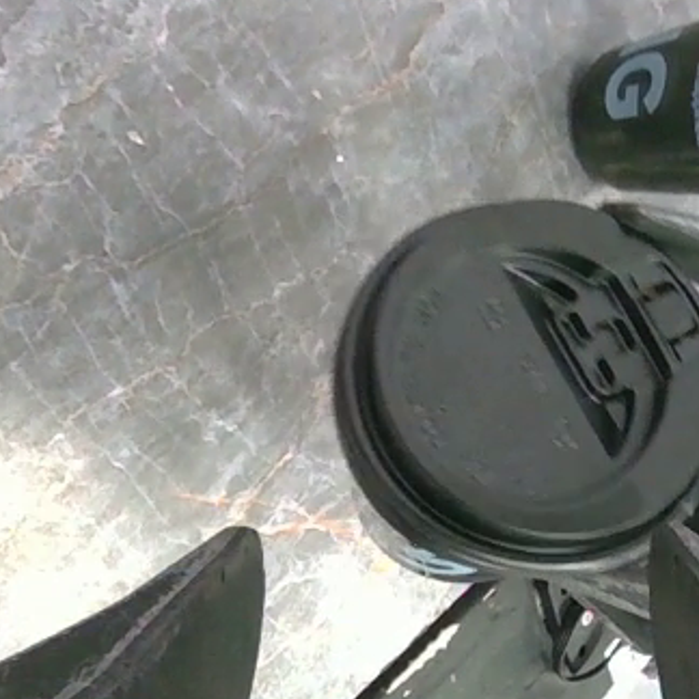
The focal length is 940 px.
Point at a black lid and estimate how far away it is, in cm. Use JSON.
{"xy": [527, 344], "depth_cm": 20.0}
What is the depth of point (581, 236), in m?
0.210
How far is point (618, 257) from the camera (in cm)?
21.0
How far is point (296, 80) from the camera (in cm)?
32.3
